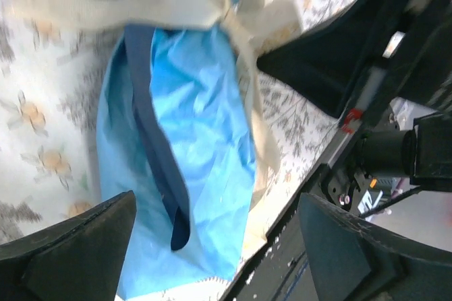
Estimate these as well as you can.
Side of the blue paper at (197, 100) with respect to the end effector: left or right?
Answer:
Left, judging by the image.
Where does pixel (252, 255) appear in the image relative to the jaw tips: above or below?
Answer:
In the image, pixel (252, 255) is below the jaw tips.
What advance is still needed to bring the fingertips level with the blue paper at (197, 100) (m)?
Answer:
About 0.082 m along the axis.
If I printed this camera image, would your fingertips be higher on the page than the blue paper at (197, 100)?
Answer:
No.
